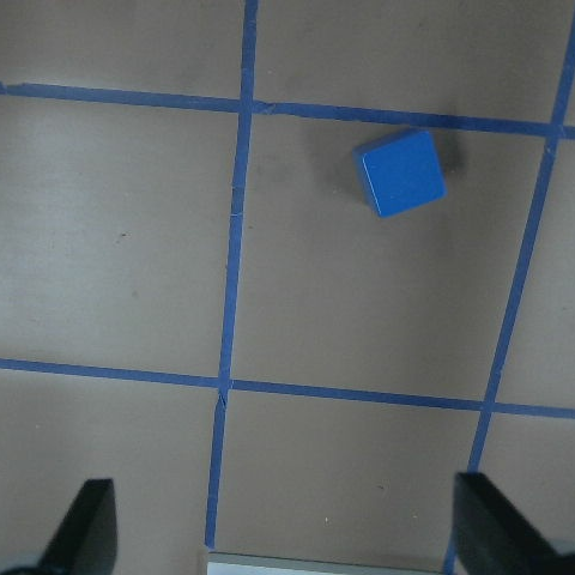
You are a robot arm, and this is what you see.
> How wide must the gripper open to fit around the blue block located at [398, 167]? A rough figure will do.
About 0.05 metres.
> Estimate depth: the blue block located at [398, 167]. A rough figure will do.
About 0.39 metres.
